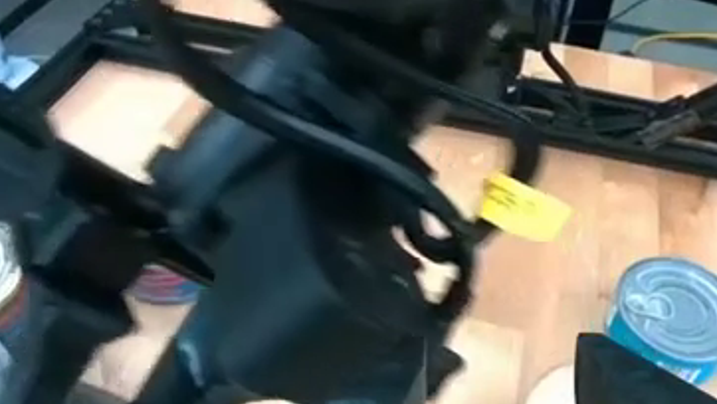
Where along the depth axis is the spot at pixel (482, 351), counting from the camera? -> 409 mm
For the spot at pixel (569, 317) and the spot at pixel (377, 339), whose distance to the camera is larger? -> the spot at pixel (569, 317)
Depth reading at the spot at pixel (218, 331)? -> 153 mm
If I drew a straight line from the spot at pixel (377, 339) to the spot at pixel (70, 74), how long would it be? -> 556 mm
